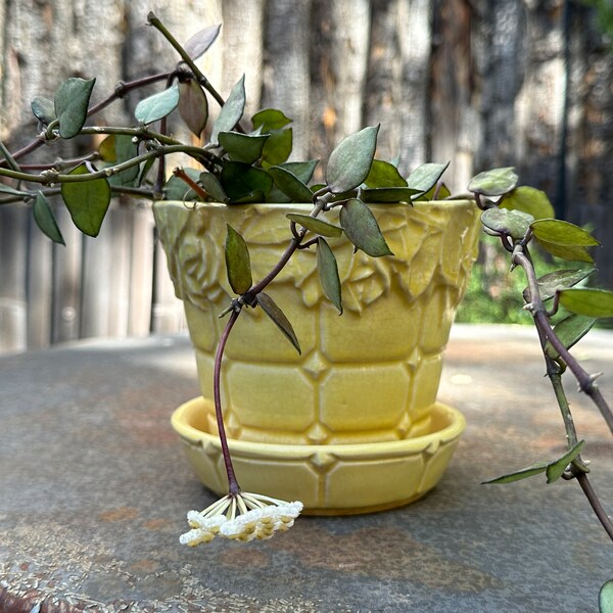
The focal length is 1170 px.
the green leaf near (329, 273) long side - 2.7 centimetres.
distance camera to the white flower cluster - 35.8 centimetres.
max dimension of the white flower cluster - 3.8 centimetres.
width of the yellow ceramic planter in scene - 11.8 centimetres.
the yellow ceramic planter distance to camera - 46.3 centimetres.
